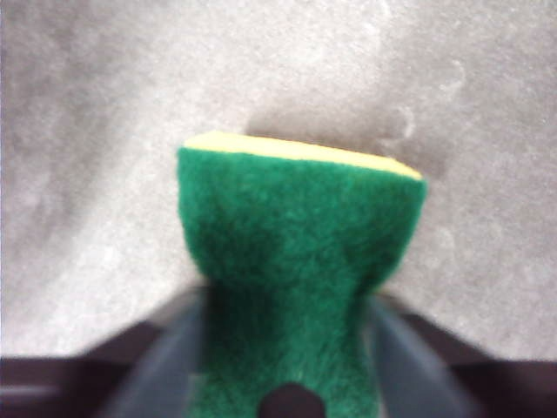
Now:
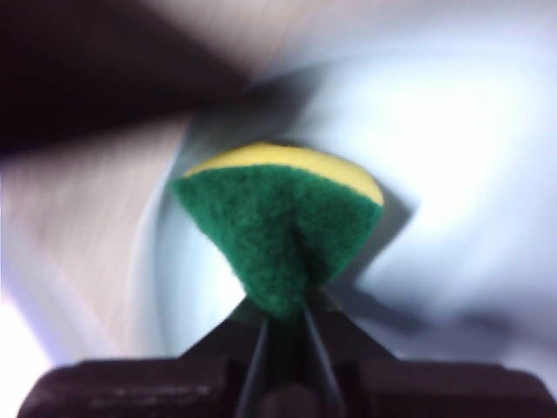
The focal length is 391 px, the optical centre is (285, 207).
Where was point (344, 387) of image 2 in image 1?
on the gripper
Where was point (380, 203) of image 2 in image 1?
moved
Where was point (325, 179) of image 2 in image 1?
moved
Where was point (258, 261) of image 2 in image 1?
moved
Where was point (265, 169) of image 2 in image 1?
moved
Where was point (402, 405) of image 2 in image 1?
on the gripper
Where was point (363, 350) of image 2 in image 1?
on the gripper
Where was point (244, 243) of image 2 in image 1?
moved
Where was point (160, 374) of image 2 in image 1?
on the gripper
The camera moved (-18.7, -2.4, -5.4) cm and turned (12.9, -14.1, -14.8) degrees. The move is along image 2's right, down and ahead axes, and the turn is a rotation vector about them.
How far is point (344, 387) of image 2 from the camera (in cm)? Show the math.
In image 1: it moves with the camera, so can't triangulate
Depth ≈ 6.5 cm
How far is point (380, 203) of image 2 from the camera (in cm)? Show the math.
In image 1: it moved, so can't triangulate
Depth ≈ 13.0 cm
